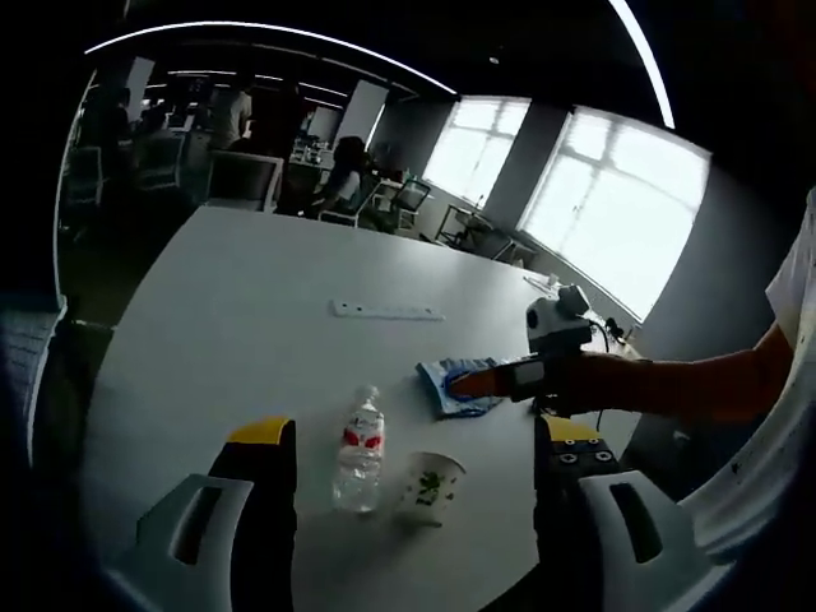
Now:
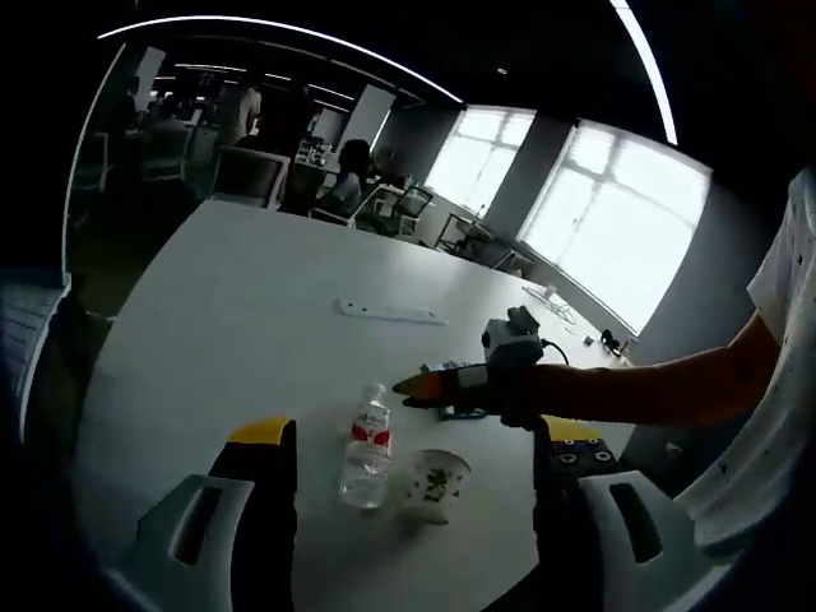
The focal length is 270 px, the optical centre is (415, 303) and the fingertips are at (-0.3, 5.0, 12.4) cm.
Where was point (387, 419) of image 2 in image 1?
[379, 423]
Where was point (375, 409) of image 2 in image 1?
[367, 413]
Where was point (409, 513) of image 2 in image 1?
[404, 516]
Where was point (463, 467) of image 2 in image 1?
[457, 469]
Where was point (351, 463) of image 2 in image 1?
[342, 468]
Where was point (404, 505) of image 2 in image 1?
[398, 509]
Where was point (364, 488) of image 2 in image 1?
[357, 492]
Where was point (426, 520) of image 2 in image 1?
[421, 523]
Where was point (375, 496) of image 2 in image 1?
[369, 500]
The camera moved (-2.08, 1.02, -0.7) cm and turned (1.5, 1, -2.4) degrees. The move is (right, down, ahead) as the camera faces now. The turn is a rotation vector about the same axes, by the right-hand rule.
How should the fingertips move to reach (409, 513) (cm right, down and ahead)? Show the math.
Match in image 1: (404, 516)
Lens distortion: too large to triangulate
Depth by eye ~ 23.5 cm
Right of the camera ~ -0.7 cm
Down from the camera ~ 23.4 cm
From the fingertips = (right, down, depth) - fingertips = (-0.7, 23.4, 23.5) - (-0.3, 5.0, 12.4) = (-0.4, 18.4, 11.1) cm
Is that point where the fingertips would close? no
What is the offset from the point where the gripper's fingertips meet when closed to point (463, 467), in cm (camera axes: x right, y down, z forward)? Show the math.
Match in image 1: (457, 469)
Lens distortion: too large to triangulate
Depth by eye ~ 27.7 cm
Right of the camera ~ 5.7 cm
Down from the camera ~ 19.6 cm
From the fingertips = (right, down, depth) - fingertips = (5.7, 19.6, 27.7) - (-0.3, 5.0, 12.4) = (6.0, 14.6, 15.3) cm
Is that point where the fingertips would close? no
